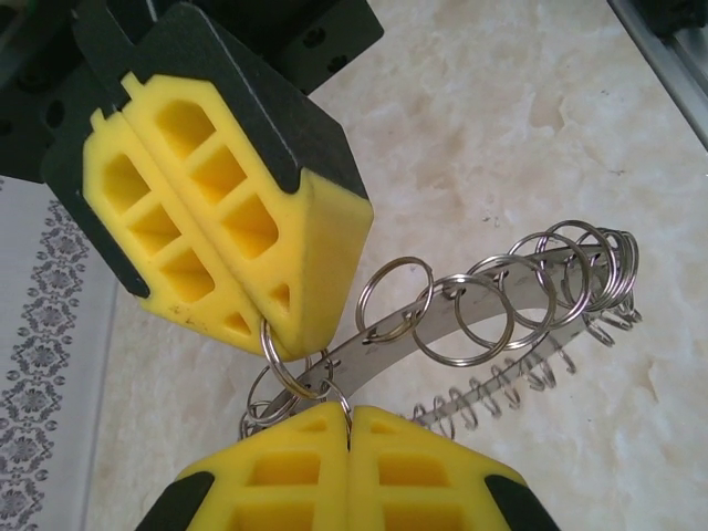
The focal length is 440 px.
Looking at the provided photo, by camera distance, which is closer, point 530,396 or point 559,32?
point 530,396

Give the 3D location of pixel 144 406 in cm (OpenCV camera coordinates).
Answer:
(-25.1, 17.1, 53.7)

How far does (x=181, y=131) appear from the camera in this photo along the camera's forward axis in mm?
88

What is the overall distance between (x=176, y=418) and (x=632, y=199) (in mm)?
490

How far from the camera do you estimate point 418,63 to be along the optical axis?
45.7cm

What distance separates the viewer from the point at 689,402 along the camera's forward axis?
24.4 cm

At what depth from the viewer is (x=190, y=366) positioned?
0.509 m

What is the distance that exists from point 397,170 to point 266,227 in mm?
351

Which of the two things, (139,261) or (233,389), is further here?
(233,389)

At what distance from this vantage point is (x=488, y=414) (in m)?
0.304

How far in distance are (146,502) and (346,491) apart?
52.4 cm

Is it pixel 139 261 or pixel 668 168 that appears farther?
pixel 668 168

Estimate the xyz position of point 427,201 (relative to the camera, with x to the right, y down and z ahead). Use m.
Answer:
(0.073, -0.061, 0.393)

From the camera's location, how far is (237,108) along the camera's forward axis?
80 millimetres

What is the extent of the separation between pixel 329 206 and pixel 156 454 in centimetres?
51.3

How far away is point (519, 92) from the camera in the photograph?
375 mm

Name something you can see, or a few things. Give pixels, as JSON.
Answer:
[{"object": "keyring", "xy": [477, 315]}]

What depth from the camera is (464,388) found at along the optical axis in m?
0.320
